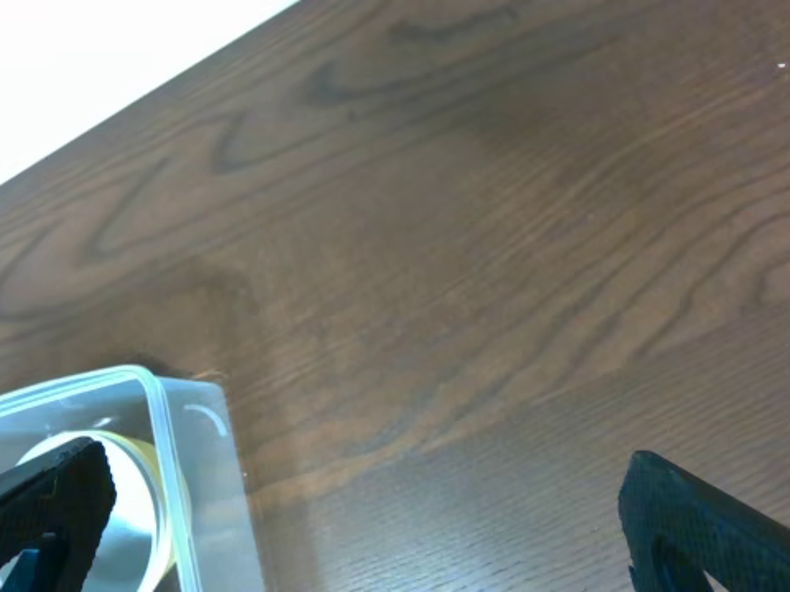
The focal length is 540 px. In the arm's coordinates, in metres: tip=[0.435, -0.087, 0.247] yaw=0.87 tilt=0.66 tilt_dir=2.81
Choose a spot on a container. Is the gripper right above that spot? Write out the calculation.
Container: pixel (163, 413)
Where the gripper would land: (471, 421)
Gap right in the image ≈ -0.156 m
Gap up in the image ≈ 0.005 m
Image right, in the arm's axes = (cos(yaw), sin(yaw)) = (cos(0.87), sin(0.87)) = (0.645, 0.764)
Image up, in the arm's axes = (-sin(yaw), cos(yaw)) = (-0.764, 0.645)
Move = gap right * image right + gap up * image up = -0.156 * (0.645, 0.764) + 0.005 * (-0.764, 0.645) = (-0.104, -0.116) m
Goal = tip + move = (0.435, -0.087) + (-0.104, -0.116) = (0.331, -0.203) m
Distance to move = sqrt((-0.104)^2 + (-0.116)^2) = 0.156 m
Lined up (within 0.02 m)? 0.156 >= 0.02, so no
